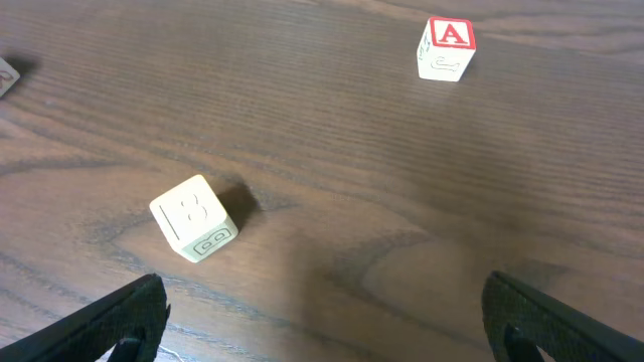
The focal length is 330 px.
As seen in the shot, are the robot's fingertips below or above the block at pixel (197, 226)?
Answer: below
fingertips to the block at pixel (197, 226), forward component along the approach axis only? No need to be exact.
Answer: 6 centimetres
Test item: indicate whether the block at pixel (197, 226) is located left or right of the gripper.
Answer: left
